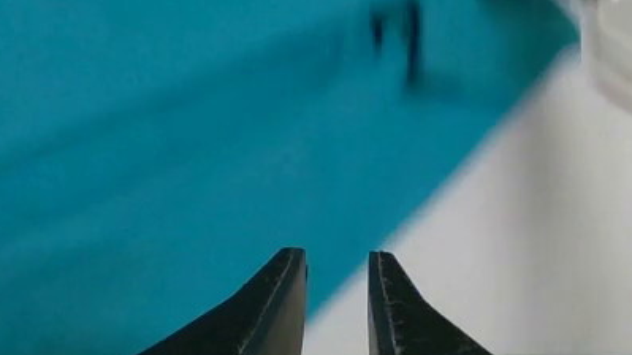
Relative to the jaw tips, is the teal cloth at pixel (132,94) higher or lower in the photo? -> The teal cloth at pixel (132,94) is higher in the photo.
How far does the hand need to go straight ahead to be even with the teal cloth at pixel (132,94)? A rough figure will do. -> About 3 inches, forward only.
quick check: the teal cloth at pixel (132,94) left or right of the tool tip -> The teal cloth at pixel (132,94)? left.
